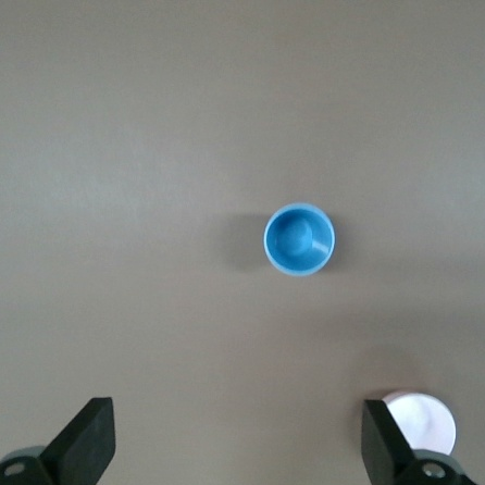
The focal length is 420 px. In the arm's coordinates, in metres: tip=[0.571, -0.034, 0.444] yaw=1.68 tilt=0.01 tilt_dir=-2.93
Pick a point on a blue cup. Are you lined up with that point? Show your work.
Blue cup: pixel (300, 236)
Going straight down, the gripper lands at: (258, 284)
Gap right in the picture ≈ 0.061 m
Gap up in the picture ≈ 0.070 m
Picture right, in the arm's axes = (cos(yaw), sin(yaw)) = (cos(1.68), sin(1.68)) = (-0.109, 0.994)
Picture up, in the arm's axes = (-sin(yaw), cos(yaw)) = (-0.994, -0.109)
Move = gap right × picture right + gap up × picture up = 0.061 × (-0.109, 0.994) + 0.070 × (-0.994, -0.109) = (-0.076, 0.053) m
Target = tip + move = (0.571, -0.034) + (-0.076, 0.053) = (0.495, 0.019) m
Length of the move = √((-0.076)² + 0.053²) = 0.093 m
Lined up (within 0.02 m)? 0.093 ≥ 0.02, so no
